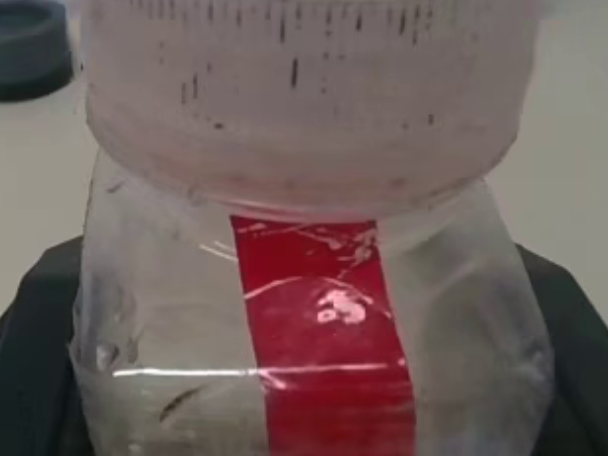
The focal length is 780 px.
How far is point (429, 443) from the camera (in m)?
0.06
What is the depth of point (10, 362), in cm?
6.7
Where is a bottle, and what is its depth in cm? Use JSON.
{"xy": [310, 350], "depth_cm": 6.0}
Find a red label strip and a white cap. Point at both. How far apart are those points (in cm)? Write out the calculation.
Red label strip: at (340, 415), depth ≈ 5.9 cm
White cap: at (328, 64), depth ≈ 5.6 cm
Difference in the image plane ≈ 2.6 cm
Depth difference = 5.9 - 5.6 = 0.3 cm
Total distance = sqrt(difference in the image plane^2 + depth difference^2) = sqrt(2.6^2 + 0.3^2) = 2.6 cm
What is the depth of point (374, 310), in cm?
6.1
